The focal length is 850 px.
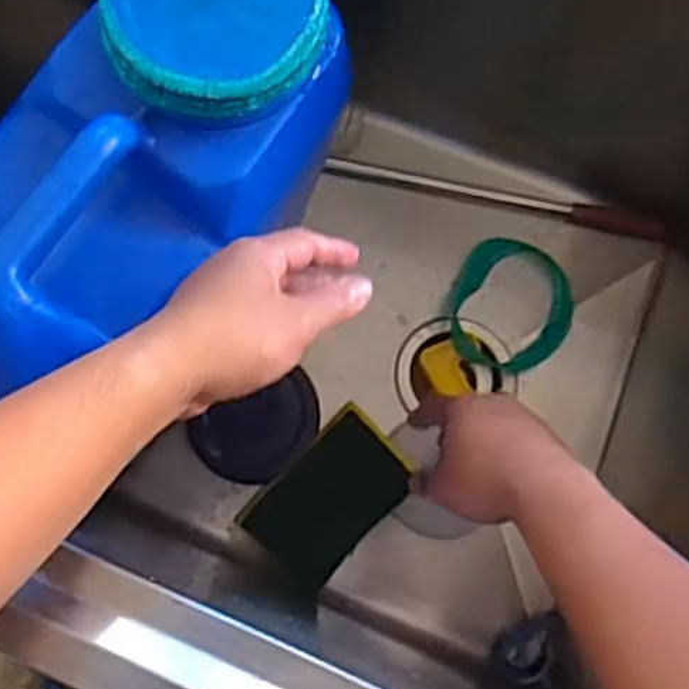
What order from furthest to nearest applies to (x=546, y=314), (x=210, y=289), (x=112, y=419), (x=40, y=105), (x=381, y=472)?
(x=546, y=314)
(x=381, y=472)
(x=40, y=105)
(x=210, y=289)
(x=112, y=419)

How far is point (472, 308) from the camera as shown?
836 millimetres

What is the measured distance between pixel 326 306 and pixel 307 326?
1.8cm

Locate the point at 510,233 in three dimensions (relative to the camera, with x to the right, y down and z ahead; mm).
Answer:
(166, -114, 872)

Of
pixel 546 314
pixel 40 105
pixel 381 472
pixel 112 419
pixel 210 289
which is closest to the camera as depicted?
pixel 112 419

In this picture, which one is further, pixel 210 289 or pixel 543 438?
pixel 543 438

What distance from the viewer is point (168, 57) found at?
424 millimetres

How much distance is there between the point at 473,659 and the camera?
797mm

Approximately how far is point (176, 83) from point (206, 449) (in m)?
0.437

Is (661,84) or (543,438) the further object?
(661,84)

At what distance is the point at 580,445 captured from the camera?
846 millimetres

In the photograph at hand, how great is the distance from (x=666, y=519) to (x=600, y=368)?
0.144 metres

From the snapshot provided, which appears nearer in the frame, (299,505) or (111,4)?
(111,4)

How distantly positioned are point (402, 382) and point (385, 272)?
0.108 meters

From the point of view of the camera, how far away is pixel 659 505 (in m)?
0.798

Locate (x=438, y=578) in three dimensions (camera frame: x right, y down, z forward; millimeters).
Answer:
(112, 286, 1115)

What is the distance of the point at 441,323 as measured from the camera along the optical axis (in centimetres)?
85.0

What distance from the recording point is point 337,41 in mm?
482

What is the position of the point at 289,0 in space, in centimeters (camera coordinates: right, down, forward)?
(-2.9, -18.3, 43.6)

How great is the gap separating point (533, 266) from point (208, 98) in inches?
20.13

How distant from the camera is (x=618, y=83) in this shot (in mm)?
950

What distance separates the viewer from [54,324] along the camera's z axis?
417 mm

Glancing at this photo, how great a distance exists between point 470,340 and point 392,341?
0.074m
